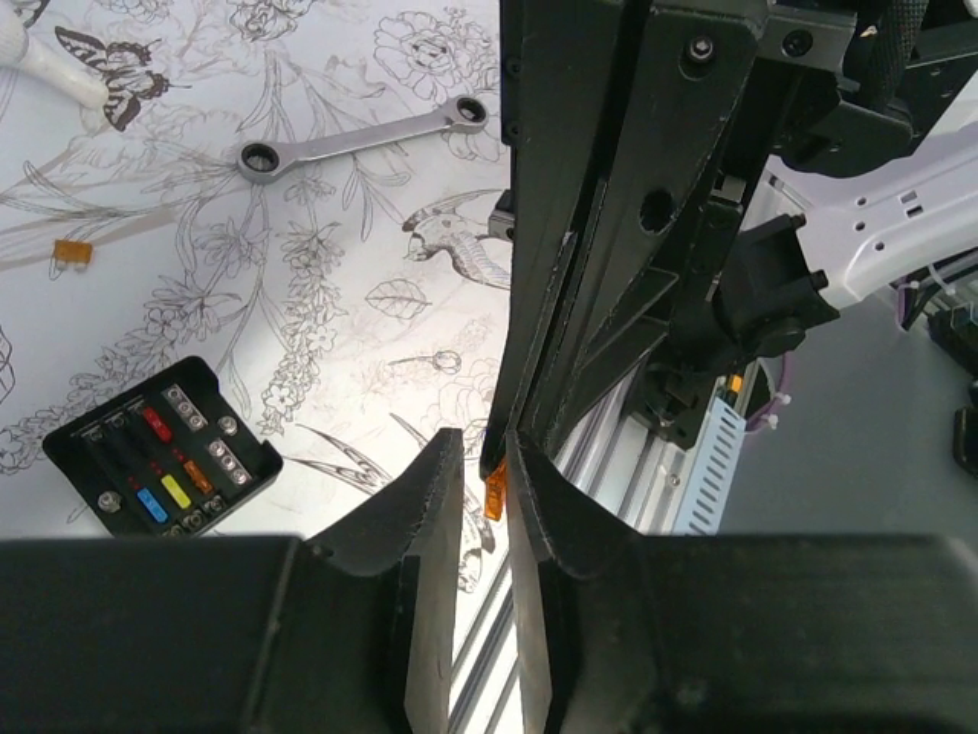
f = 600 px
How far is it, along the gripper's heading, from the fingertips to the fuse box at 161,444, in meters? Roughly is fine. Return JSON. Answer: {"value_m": 0.09}
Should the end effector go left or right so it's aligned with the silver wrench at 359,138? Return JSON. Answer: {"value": "left"}
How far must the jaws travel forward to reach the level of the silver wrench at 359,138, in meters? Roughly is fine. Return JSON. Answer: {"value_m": 0.37}
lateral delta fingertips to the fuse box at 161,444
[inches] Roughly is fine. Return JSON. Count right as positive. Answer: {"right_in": -7}
